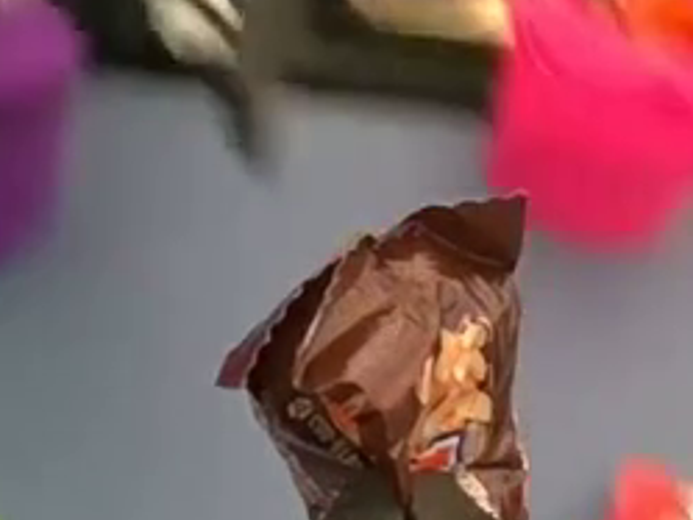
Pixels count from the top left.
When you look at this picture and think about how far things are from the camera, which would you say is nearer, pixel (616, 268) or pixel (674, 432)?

pixel (674, 432)

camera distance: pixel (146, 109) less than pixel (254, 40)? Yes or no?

no

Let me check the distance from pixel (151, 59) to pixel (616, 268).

around 27.5 centimetres

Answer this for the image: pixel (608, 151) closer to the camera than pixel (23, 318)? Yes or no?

no

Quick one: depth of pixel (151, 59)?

around 51.1 centimetres

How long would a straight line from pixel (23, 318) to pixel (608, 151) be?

around 27.5 centimetres

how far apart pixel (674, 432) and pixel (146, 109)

around 30.8 centimetres

